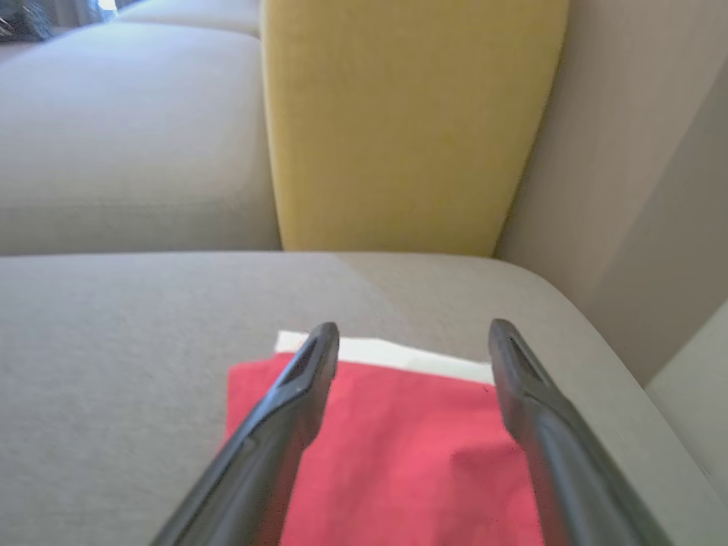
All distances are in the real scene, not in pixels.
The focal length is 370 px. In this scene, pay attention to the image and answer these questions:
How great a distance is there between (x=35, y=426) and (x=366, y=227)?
350 millimetres

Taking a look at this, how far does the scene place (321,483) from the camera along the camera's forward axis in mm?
147

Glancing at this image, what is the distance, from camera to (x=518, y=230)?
1.632 feet

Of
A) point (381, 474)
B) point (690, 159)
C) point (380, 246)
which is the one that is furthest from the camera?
point (380, 246)

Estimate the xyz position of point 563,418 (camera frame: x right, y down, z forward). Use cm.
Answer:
(4.0, 2.9, 6.9)

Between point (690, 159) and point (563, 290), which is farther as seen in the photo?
point (563, 290)

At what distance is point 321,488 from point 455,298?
0.734 ft

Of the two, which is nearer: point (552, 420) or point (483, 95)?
point (552, 420)

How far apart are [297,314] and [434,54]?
274 millimetres

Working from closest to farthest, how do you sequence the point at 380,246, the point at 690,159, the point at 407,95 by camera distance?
the point at 690,159 < the point at 407,95 < the point at 380,246

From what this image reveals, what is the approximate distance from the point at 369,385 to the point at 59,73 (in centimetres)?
91.0

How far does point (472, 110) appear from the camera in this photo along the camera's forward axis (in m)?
0.396

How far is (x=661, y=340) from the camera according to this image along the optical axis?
444 millimetres

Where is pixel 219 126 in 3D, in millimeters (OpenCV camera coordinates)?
(-229, -234, 647)

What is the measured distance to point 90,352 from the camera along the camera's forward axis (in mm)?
244

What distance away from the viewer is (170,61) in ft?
2.932

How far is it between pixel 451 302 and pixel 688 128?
237mm

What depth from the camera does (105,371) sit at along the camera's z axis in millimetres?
233

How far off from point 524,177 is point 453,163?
11.6 centimetres

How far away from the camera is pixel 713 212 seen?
327 mm

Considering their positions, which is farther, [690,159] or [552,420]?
[690,159]

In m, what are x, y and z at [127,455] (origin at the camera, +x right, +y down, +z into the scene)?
(-0.119, 0.092, 0.193)

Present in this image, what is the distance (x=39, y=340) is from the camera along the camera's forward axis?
0.818 ft
